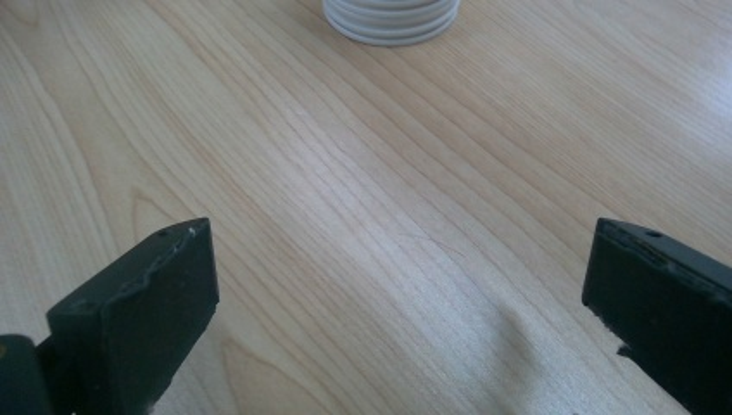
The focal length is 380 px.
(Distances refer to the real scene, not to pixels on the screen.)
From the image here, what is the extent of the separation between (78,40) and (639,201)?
27.4 centimetres

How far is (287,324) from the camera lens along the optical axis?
0.123 meters

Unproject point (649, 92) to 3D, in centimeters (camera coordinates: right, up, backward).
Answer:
(12.9, 5.2, -16.8)

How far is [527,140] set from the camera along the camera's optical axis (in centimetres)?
15.6

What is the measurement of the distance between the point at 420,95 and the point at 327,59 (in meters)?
0.051

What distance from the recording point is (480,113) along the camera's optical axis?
0.539 feet

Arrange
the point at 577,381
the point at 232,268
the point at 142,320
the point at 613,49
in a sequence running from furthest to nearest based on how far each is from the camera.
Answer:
the point at 613,49
the point at 232,268
the point at 577,381
the point at 142,320

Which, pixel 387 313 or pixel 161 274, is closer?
pixel 161 274

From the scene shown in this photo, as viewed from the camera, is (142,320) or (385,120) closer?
(142,320)

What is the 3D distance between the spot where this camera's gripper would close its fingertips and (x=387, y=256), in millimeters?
22

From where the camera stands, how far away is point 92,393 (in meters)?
0.056

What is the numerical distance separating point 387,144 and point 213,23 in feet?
0.406

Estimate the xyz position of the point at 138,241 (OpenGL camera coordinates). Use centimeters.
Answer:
(-8.4, -1.2, -13.8)

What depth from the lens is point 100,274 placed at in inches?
2.55

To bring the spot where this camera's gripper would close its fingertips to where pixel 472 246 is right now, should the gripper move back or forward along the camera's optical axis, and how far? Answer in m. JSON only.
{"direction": "forward", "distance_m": 0.022}

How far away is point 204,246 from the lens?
83mm

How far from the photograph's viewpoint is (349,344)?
119mm

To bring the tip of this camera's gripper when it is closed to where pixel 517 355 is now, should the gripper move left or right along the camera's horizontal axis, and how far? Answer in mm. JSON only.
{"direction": "right", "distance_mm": 38}

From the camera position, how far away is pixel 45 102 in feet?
0.570

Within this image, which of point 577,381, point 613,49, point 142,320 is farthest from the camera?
point 613,49

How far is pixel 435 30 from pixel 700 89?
0.122 metres

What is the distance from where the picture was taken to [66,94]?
176mm

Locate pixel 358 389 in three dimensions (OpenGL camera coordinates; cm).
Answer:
(-0.2, -5.5, -11.2)

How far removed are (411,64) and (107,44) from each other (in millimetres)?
158

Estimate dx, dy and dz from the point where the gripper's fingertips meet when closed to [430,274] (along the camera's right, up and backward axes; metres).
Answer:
(0.014, -0.014, -0.017)

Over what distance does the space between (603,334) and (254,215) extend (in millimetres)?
126
